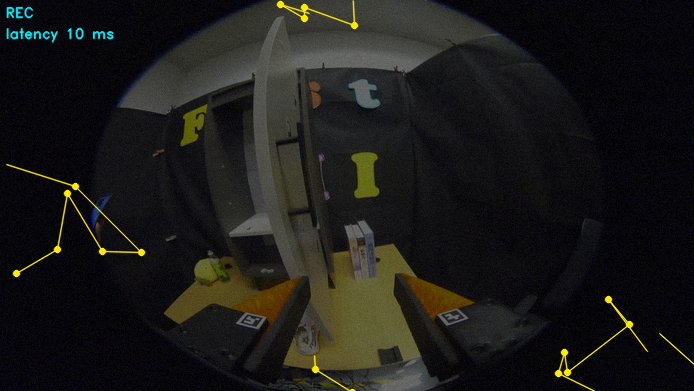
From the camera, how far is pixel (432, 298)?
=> Close to 8.9 cm.
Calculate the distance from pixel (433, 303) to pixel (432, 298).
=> 0.5 cm
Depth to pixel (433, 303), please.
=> Around 8.4 cm.
